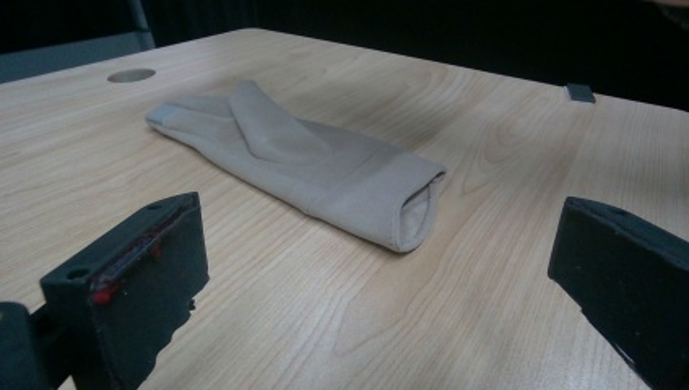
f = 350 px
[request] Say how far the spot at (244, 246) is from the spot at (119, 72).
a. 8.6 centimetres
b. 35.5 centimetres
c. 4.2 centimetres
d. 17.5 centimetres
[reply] b
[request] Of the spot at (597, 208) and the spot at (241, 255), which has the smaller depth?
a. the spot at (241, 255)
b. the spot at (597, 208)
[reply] b
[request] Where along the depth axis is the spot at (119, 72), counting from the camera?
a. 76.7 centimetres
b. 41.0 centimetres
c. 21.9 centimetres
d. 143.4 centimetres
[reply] b
